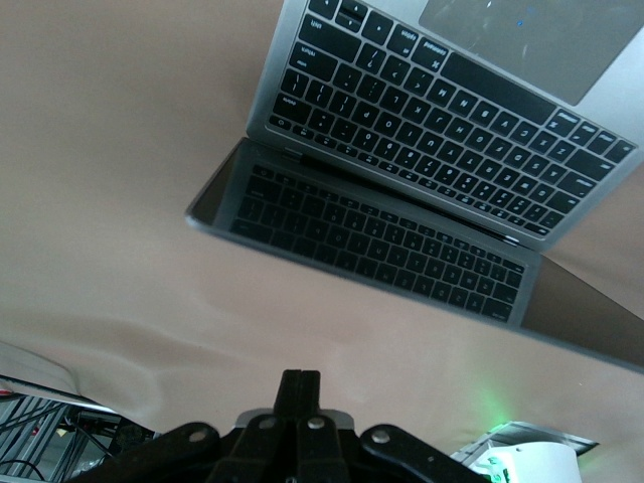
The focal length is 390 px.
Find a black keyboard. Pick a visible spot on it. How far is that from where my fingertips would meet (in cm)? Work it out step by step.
Where the fingertips would meet: pixel (300, 393), depth ~ 16.4 cm
Black keyboard: pixel (374, 91), depth ~ 28.0 cm
Ahead = object depth - fingertip depth = 28.0 - 16.4 = 11.6 cm
Right of the fingertips ~ 4.6 cm
Down from the fingertips ~ -17.4 cm
Total distance = sqrt(ahead**2 + right**2 + down**2) = sqrt(11.6**2 + 4.6**2 + (-17.4)**2) = 21.4 cm
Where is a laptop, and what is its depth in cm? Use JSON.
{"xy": [433, 140], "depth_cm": 30.3}
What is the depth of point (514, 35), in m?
0.256
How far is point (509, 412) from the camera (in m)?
0.584
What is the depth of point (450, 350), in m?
0.484
